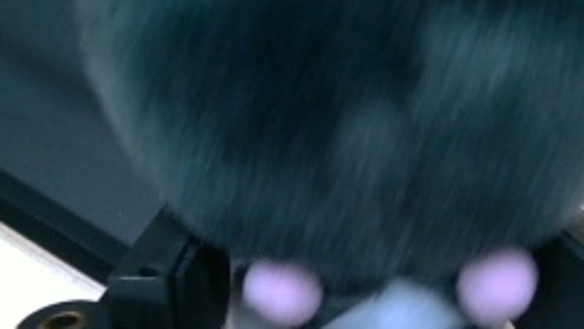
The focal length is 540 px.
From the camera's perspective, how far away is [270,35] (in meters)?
0.074

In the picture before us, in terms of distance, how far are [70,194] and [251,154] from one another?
6.57 inches

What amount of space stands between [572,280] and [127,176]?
0.170 m

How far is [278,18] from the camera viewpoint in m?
0.073

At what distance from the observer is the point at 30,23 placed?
9.24 inches

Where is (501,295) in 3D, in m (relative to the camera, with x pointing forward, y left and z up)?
(0.075, -0.030, -0.019)

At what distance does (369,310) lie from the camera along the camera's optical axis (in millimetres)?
81

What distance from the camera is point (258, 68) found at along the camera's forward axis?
76mm

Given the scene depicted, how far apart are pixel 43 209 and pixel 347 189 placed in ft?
0.589

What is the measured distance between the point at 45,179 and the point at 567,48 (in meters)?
0.204

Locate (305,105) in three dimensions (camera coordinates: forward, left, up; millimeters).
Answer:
(77, -2, 8)

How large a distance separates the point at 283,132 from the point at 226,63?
1.2 centimetres

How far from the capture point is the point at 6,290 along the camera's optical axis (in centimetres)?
21.0

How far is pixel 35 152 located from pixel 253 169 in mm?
181

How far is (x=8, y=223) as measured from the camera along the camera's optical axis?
0.215m

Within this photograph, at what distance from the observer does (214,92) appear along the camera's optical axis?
0.078m

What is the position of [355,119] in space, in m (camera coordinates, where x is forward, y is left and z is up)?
(0.063, -0.007, 0.005)

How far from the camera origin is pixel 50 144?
0.220 metres
